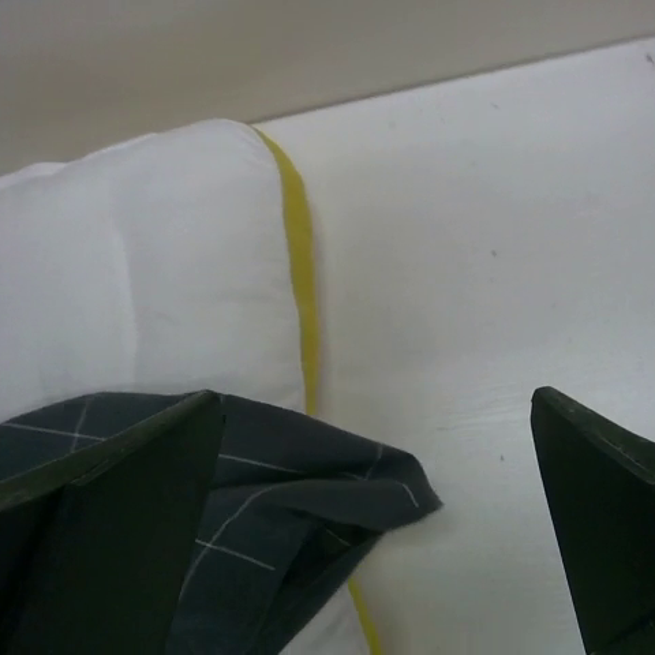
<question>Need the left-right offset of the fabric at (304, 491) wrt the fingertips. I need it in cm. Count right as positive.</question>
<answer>-4.4</answer>
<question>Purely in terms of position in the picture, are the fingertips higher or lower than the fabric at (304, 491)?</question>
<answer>higher</answer>
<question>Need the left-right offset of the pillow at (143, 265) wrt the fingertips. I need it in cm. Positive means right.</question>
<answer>-16.4</answer>
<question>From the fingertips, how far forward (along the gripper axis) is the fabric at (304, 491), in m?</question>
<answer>0.042</answer>
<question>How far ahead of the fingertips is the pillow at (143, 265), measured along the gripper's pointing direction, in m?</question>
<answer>0.189</answer>
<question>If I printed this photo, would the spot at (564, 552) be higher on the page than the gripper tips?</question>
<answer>no</answer>
